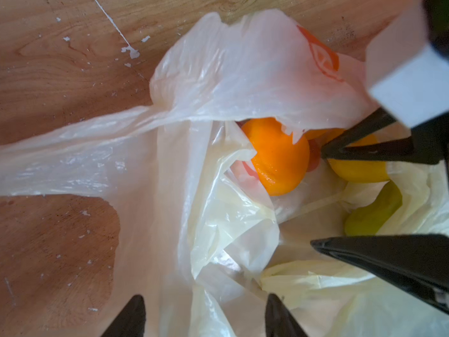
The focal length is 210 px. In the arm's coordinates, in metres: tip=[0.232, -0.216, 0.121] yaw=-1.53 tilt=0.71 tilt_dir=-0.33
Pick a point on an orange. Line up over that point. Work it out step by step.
Orange: pixel (280, 161)
Spot straight below the gripper: (167, 266)
Gap right in the picture ≈ 0.085 m
Gap up in the picture ≈ 0.084 m
Picture right, in the arm's axes = (cos(yaw), sin(yaw)) = (cos(-1.53), sin(-1.53)) = (0.041, -0.999)
Picture up, in the arm's axes = (-sin(yaw), cos(yaw)) = (0.999, 0.041)
Move = gap right * picture right + gap up * picture up = 0.085 * (0.041, -0.999) + 0.084 * (0.999, 0.041) = (0.087, -0.081) m
New position = tip + move = (0.232, -0.216) + (0.087, -0.081) = (0.319, -0.297) m
Length of the move = sqrt(0.087^2 + (-0.081)^2) = 0.119 m
Lined up already (within 0.02 m)? 0.119 >= 0.02, so no
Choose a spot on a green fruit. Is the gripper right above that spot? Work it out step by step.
Green fruit: pixel (363, 226)
Spot straight below the gripper: (167, 266)
Gap right in the picture ≈ 0.210 m
Gap up in the picture ≈ 0.031 m
Picture right, in the arm's axes = (cos(yaw), sin(yaw)) = (cos(-1.53), sin(-1.53)) = (0.041, -0.999)
Picture up, in the arm's axes = (-sin(yaw), cos(yaw)) = (0.999, 0.041)
Move = gap right * picture right + gap up * picture up = 0.210 * (0.041, -0.999) + 0.031 * (0.999, 0.041) = (0.040, -0.209) m
New position = tip + move = (0.232, -0.216) + (0.040, -0.209) = (0.272, -0.425) m
Length of the move = sqrt(0.040^2 + (-0.209)^2) = 0.213 m
Lined up (within 0.02 m)? 0.213 >= 0.02, so no
